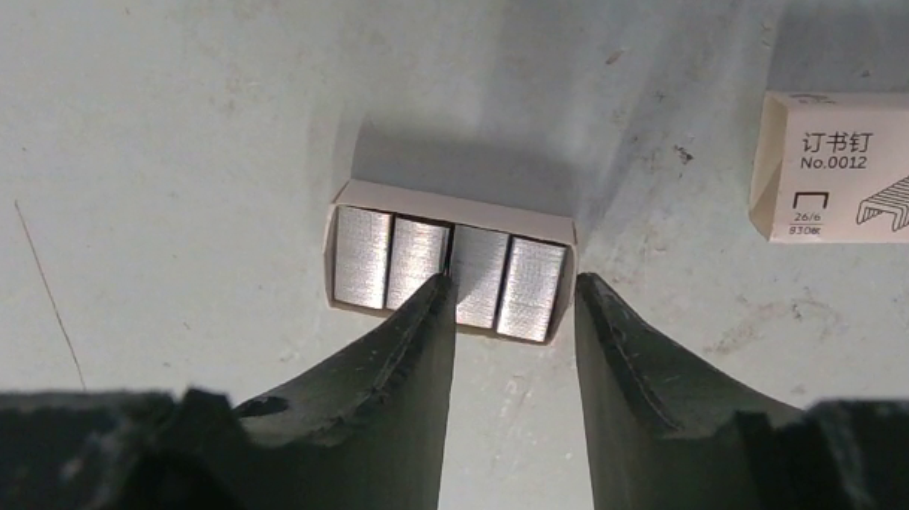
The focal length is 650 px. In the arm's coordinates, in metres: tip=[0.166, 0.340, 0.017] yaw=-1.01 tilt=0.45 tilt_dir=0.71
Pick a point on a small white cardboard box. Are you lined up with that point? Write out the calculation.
Small white cardboard box: pixel (890, 167)
Going straight down, the gripper lands at: (514, 274)
Error right in the image ≈ 0.076 m
Error up in the image ≈ 0.033 m
Image right, in the arm's axes = (cos(yaw), sin(yaw)) = (cos(-1.01), sin(-1.01)) = (0.532, -0.847)
Image up, in the arm's axes = (-sin(yaw), cos(yaw)) = (0.847, 0.532)
Move = error right · image right + error up · image up = 0.076 · (0.532, -0.847) + 0.033 · (0.847, 0.532) = (0.068, -0.047) m
Target = tip + move = (0.166, 0.340) + (0.068, -0.047) = (0.234, 0.293) m
Length of the move = √(0.068² + (-0.047)²) = 0.083 m
Lined up (within 0.02 m)? 0.083 ≥ 0.02, so no
